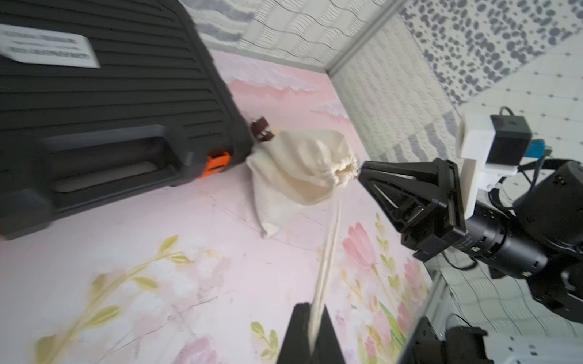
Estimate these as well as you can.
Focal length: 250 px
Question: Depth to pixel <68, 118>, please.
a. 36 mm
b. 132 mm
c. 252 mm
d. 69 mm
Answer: c

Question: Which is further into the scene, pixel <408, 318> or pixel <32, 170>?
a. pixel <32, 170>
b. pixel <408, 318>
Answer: b

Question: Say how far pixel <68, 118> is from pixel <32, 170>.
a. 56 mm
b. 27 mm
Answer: a

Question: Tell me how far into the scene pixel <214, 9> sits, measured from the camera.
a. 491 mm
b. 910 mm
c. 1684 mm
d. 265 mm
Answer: a

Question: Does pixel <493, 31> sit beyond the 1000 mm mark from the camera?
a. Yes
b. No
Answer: b

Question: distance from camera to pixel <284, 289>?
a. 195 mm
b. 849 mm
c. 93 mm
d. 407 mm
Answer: d

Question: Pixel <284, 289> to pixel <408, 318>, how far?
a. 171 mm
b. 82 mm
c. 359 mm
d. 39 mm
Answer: c

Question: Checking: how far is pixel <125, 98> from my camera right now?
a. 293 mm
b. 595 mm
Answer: a

